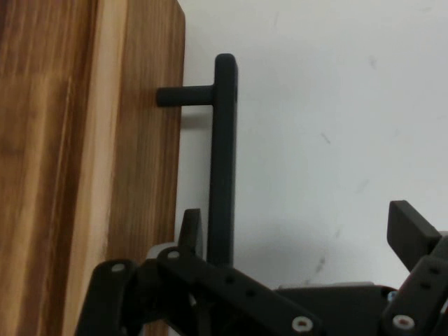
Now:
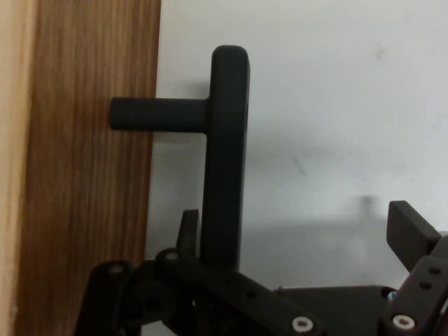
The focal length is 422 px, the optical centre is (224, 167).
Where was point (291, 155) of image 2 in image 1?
[319, 131]
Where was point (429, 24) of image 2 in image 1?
[405, 42]
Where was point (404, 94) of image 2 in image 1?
[393, 86]
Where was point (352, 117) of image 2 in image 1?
[359, 104]
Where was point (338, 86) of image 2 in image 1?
[348, 84]
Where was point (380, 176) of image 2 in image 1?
[381, 140]
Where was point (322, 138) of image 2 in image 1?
[340, 118]
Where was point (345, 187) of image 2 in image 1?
[358, 149]
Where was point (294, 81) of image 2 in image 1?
[318, 84]
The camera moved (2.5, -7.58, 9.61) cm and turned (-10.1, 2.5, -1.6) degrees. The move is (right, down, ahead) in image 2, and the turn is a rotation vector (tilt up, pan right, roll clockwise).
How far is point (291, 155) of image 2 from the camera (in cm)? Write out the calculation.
Match in image 1: (319, 131)
Lens distortion: small
Without the rotation = (319, 131) rotated by (10.1, -2.5, 1.6) degrees = (304, 57)
Shift in y = 57 - 155 = -98 px
Pixels from centre = 57 - 167 = -110 px
Depth = (focal length * move down - pixels from centre * move ahead) / shift = (422 * (-7.58) - (-110) * 9.61) / (-98) = (-3198.76 - (-1057.1)) / (-98) = -2141.66 / (-98) = 21.9 cm
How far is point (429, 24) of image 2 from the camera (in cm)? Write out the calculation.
Match in image 1: (405, 42)
Lens distortion: small
Without the rotation = (405, 42) rotated by (10.1, -2.5, 1.6) degrees = (400, -36)
Shift in y = -36 - 24 = -60 px
Pixels from centre = -36 - 167 = -203 px
Depth = (focal length * move down - pixels from centre * move ahead) / shift = (422 * (-7.58) - (-203) * 9.61) / (-60) = (-3198.76 - (-1950.83)) / (-60) = -1247.93 / (-60) = 20.8 cm
